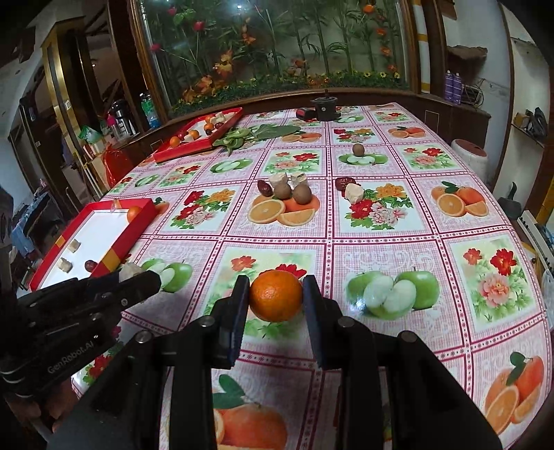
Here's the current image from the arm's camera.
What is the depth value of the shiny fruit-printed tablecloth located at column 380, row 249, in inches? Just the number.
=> 7.0
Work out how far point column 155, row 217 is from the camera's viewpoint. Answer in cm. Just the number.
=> 29.4
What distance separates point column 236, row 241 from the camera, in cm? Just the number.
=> 22.2
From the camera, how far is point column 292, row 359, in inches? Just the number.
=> 5.0
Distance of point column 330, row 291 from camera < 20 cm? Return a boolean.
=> True
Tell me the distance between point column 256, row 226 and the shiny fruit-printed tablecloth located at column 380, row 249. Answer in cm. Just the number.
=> 13.2
